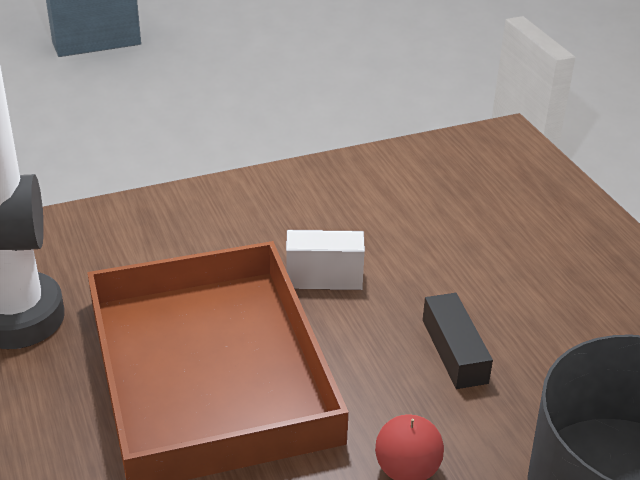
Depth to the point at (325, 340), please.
about 1134 mm
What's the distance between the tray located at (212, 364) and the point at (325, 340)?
about 130 mm
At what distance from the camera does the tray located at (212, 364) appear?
about 1095 mm
